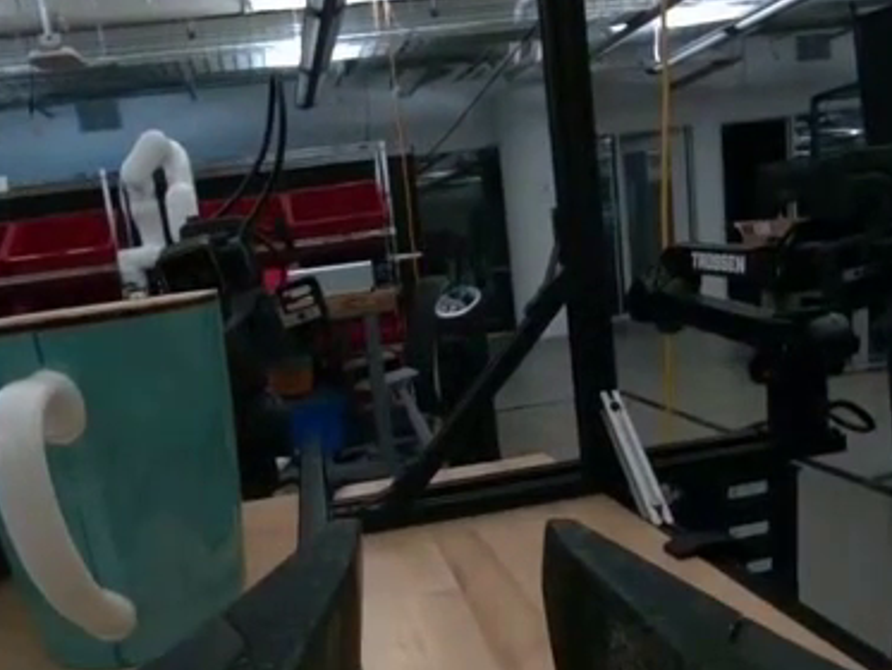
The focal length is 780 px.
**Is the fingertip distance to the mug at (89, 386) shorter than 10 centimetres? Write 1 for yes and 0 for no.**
0

